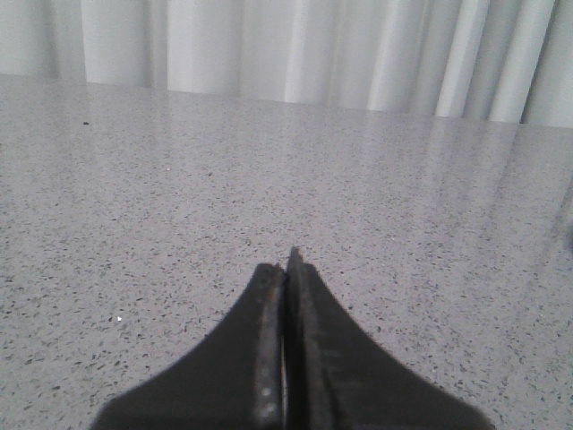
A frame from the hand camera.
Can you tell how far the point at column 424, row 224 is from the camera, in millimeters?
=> 342
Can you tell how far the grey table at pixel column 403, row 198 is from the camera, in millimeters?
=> 383
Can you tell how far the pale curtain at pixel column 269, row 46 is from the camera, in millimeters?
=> 666
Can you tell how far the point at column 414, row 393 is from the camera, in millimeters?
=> 64
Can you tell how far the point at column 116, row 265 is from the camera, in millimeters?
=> 257
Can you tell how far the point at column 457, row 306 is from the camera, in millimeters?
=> 250
